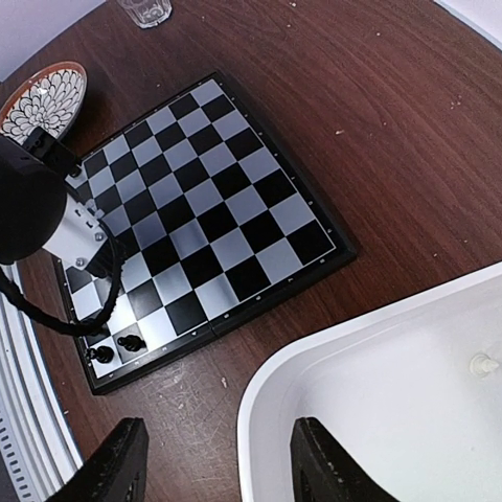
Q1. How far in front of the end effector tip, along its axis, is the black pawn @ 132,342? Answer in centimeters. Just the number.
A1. 19.2

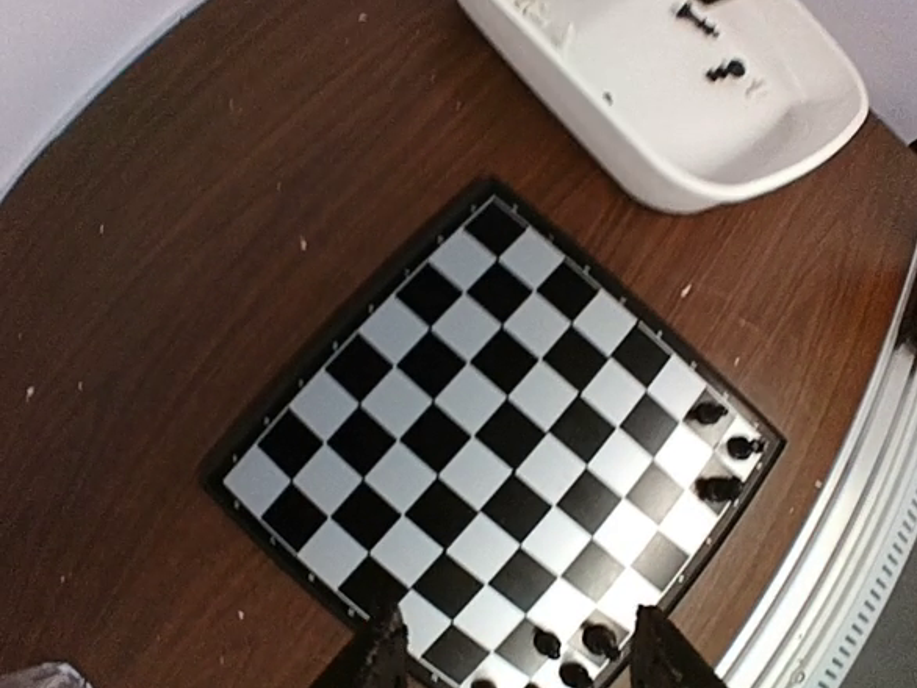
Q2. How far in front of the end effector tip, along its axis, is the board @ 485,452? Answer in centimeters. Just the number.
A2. 19.6

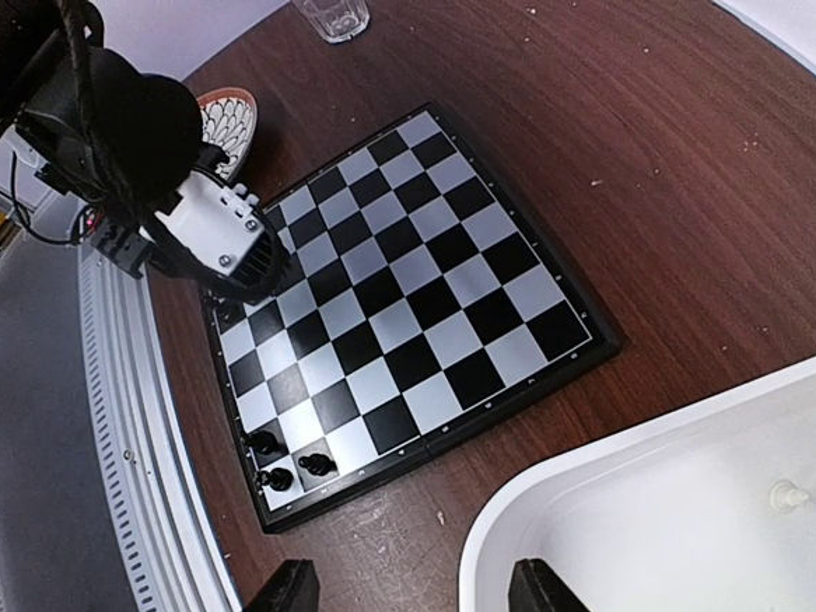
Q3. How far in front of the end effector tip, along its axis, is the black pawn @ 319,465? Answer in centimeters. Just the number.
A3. 19.1

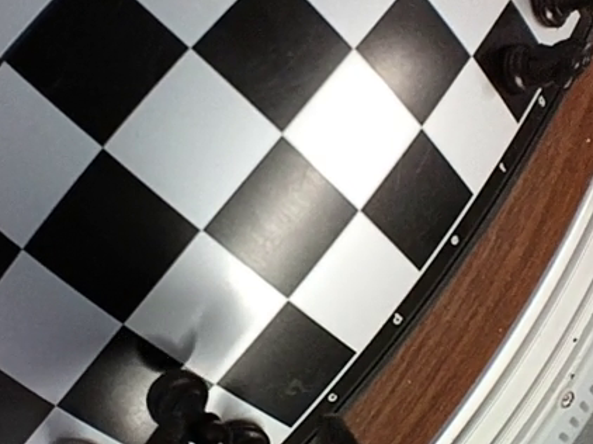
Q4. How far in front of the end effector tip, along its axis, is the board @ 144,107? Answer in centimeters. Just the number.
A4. 4.3

